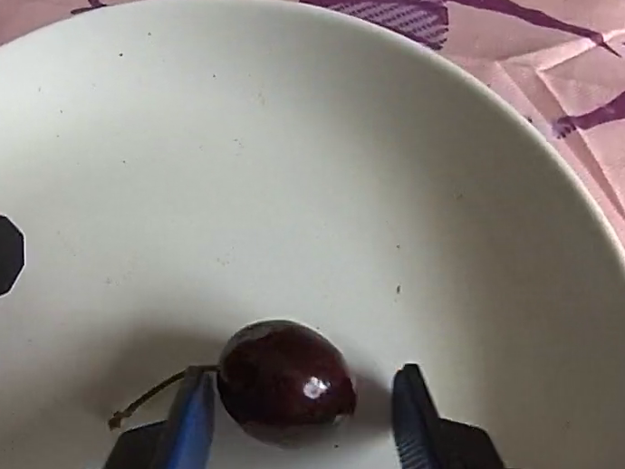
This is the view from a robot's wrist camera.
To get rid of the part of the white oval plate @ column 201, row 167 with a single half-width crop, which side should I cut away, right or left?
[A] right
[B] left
[B] left
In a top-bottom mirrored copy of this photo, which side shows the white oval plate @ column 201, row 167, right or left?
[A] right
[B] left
[B] left
